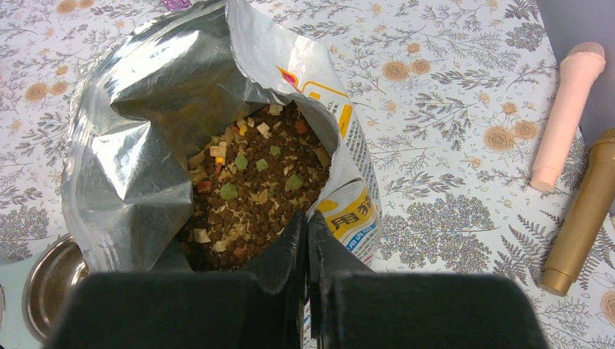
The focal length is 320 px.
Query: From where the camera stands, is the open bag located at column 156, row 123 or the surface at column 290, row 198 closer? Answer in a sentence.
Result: Between the open bag located at column 156, row 123 and the surface at column 290, row 198, the one more in the foreground is the open bag located at column 156, row 123.
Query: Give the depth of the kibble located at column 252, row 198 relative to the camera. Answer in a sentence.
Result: Seen from the camera, the kibble located at column 252, row 198 lies at a depth of 29.6 cm.
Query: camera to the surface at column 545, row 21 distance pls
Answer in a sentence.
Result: The surface at column 545, row 21 lies at roughly 51.7 cm from the camera.
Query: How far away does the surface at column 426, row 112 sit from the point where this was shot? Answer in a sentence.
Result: The distance from the camera to the surface at column 426, row 112 is 47.1 cm.
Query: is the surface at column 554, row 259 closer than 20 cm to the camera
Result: No.
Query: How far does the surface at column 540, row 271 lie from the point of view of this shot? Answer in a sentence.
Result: Relative to the camera, the surface at column 540, row 271 sits at a depth of 37.7 cm.
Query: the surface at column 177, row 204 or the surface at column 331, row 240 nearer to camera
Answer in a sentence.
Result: Comparing the surface at column 177, row 204 with the surface at column 331, row 240, the nearer to the camera is the surface at column 331, row 240.
